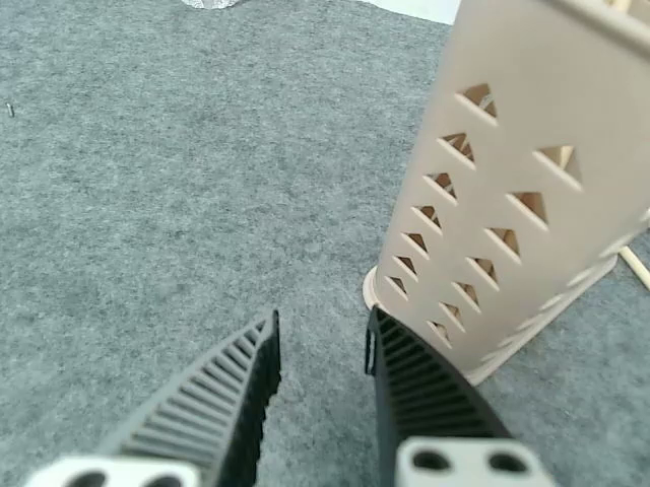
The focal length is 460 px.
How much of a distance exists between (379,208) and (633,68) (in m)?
0.158

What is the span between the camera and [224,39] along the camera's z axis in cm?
29.2

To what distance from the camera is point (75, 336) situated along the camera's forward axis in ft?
0.579

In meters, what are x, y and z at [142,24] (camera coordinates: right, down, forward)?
(-0.106, -0.133, 0.289)

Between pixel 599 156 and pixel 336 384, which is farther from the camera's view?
pixel 336 384

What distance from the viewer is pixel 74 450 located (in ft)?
0.511

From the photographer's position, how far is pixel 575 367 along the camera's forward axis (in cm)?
19.9

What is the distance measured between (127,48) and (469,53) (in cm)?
23.8

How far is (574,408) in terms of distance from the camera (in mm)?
189

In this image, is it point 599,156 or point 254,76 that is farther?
point 254,76

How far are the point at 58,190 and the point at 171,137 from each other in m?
0.059

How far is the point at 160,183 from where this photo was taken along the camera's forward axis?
0.727 feet

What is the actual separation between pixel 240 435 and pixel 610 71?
93mm

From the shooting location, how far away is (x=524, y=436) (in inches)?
7.03

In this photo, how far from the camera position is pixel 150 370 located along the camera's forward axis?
17.3 cm

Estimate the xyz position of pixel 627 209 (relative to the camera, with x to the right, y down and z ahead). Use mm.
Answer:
(59, -5, 87)
